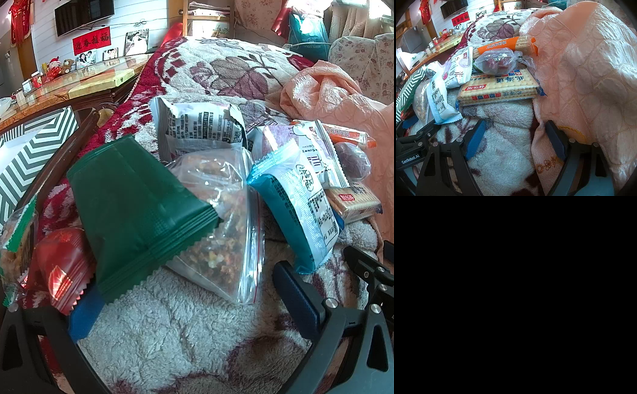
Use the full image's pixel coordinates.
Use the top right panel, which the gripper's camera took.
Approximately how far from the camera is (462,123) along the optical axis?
110 mm

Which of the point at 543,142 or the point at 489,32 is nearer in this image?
the point at 543,142

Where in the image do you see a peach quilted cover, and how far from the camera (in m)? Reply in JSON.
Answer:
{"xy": [584, 72], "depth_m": 0.068}

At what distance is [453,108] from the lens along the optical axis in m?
0.102

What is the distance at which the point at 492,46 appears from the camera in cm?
12.9

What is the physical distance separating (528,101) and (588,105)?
7.8 centimetres

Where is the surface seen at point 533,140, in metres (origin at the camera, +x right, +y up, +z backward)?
(0.021, -0.050, -0.100)

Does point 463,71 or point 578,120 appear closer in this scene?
point 578,120

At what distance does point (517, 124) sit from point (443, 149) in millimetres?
88

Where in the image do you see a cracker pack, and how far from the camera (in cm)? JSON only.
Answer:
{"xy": [498, 89], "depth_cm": 10.9}

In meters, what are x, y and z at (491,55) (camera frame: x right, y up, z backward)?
(-0.029, 0.053, -0.102)

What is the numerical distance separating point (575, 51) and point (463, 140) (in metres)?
0.146

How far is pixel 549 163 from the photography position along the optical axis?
0.076 m

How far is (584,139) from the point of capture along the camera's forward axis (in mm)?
70

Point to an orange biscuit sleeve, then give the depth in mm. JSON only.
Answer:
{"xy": [506, 45], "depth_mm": 124}

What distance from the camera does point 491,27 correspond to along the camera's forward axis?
1.025ft

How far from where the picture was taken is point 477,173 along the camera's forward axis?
0.074m

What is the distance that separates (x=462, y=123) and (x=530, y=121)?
9.2 cm

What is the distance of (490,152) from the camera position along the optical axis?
0.297 ft

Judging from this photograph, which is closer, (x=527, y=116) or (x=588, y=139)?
(x=588, y=139)
